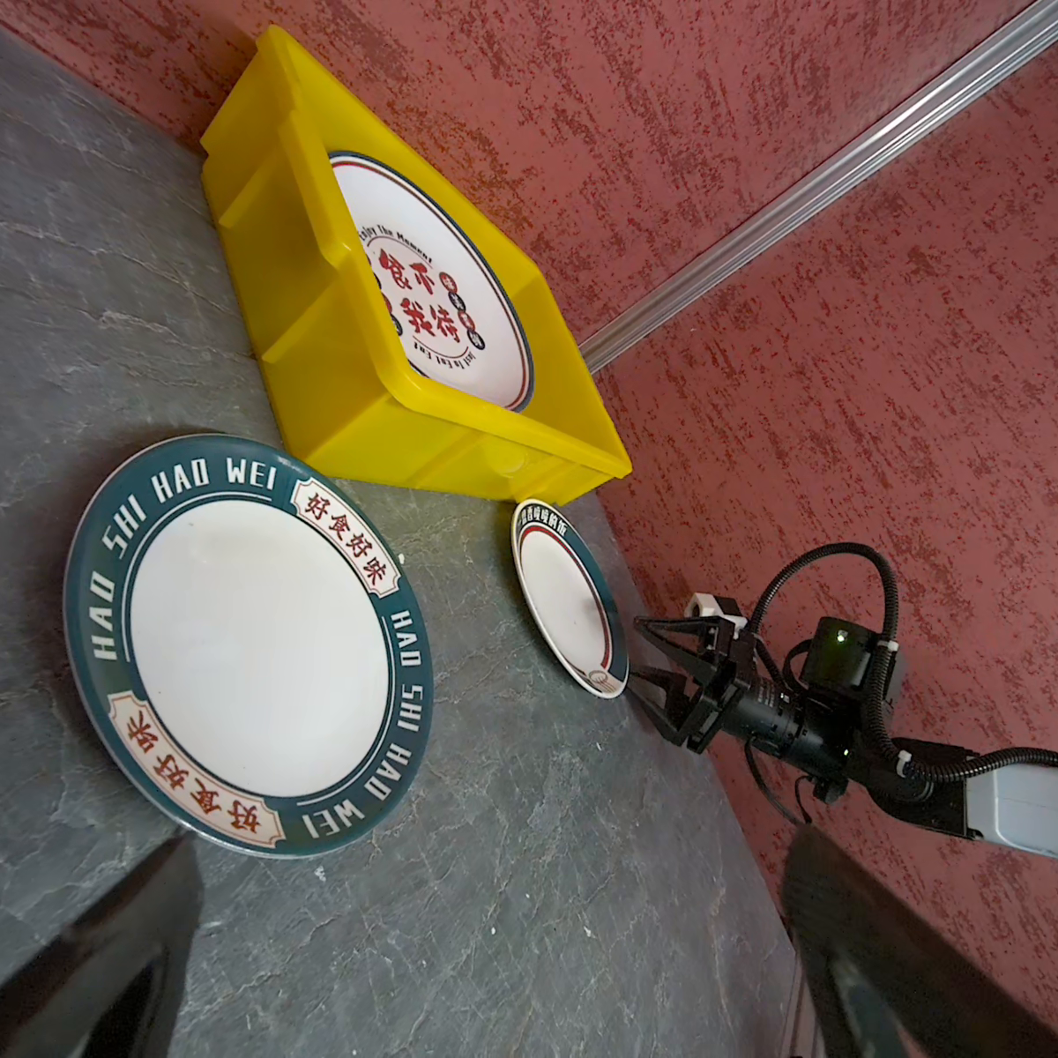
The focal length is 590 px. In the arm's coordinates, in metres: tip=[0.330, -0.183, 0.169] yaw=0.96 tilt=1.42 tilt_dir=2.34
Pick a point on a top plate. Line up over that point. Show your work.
Top plate: at (449, 306)
Going straight down, the gripper lands at: (36, 1027)
Gap right in the image: about 0.040 m
Gap up in the image: about 0.409 m
Image right, in the arm's axes = (cos(yaw), sin(yaw)) = (cos(0.96), sin(0.96)) = (0.574, 0.819)
Image up, in the arm's axes = (-sin(yaw), cos(yaw)) = (-0.819, 0.574)
Move = gap right * image right + gap up * image up = 0.040 * (0.574, 0.819) + 0.409 * (-0.819, 0.574) = (-0.312, 0.268) m
Goal = tip + move = (0.330, -0.183) + (-0.312, 0.268) = (0.018, 0.085) m
Length of the move = sqrt((-0.312)^2 + 0.268^2) = 0.411 m
Already lined up (within 0.02 m)? 0.411 >= 0.02, so no
